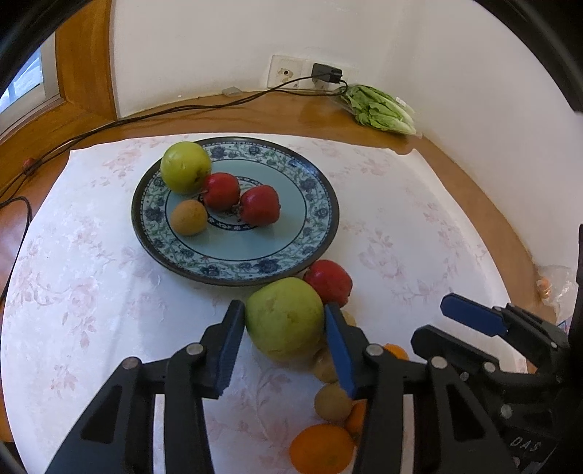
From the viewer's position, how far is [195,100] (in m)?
0.340

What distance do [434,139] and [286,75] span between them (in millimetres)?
470

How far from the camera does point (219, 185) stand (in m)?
0.159

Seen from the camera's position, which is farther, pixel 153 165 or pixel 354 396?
pixel 153 165

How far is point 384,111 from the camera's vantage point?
0.394m

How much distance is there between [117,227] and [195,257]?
0.275 feet

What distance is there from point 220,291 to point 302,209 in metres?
0.101

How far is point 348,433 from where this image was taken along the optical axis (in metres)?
0.090

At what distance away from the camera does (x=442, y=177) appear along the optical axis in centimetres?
37.1

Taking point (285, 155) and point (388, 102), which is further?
point (388, 102)

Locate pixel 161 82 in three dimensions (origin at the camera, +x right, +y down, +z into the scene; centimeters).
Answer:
(-22.4, -30.5, 27.7)

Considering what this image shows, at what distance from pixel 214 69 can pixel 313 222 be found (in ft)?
1.287

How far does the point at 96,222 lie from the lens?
0.148m

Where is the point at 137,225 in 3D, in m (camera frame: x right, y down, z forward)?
(-0.107, -0.018, 0.137)

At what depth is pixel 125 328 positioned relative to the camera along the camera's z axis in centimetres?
11.3

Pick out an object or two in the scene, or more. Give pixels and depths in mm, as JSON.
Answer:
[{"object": "blue patterned plate", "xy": [313, 233], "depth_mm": 178}, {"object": "large green apple", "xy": [285, 318], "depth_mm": 103}, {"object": "small brown fruit", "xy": [188, 222], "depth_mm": 146}, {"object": "red fruit", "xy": [329, 282], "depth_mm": 136}]

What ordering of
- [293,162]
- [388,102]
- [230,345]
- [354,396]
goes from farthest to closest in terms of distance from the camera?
[388,102], [293,162], [230,345], [354,396]

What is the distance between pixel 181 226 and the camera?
0.146 m
